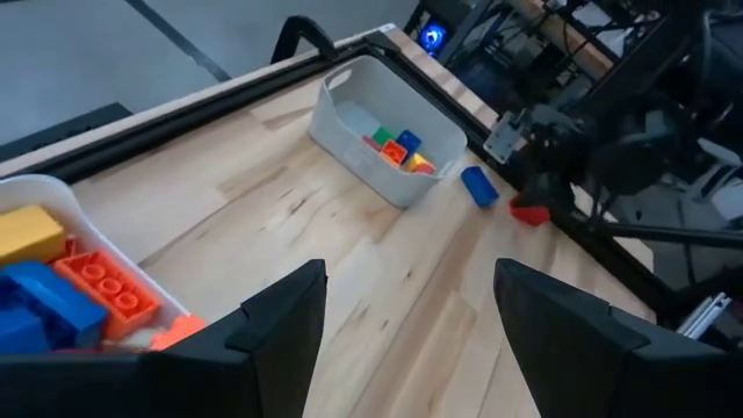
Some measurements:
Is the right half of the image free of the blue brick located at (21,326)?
yes

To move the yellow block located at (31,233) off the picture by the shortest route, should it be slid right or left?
left

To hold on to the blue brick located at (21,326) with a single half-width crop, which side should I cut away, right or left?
right

